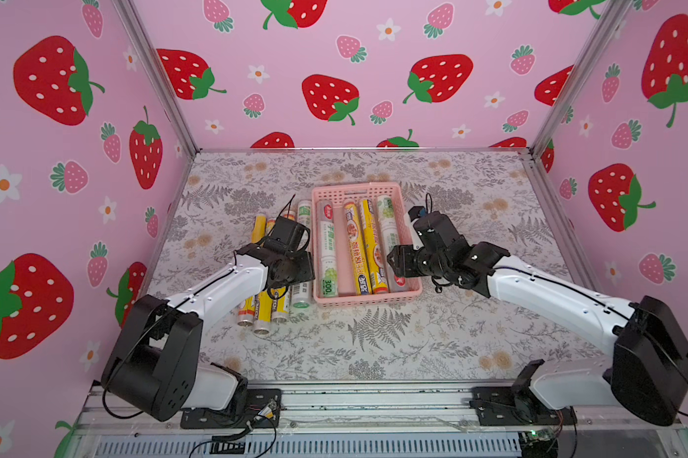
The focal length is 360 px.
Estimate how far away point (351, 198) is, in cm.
107.2
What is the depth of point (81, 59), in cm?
75.8
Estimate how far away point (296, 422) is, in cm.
74.1
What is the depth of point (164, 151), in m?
1.105
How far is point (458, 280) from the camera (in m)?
0.607
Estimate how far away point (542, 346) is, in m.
0.834
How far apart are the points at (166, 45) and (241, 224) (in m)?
0.535
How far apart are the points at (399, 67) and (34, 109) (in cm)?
83.7
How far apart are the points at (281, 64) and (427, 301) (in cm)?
75.7
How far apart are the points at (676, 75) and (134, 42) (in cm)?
124.3
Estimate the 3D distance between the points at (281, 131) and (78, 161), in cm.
59.7
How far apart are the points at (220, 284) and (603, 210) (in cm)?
97.0
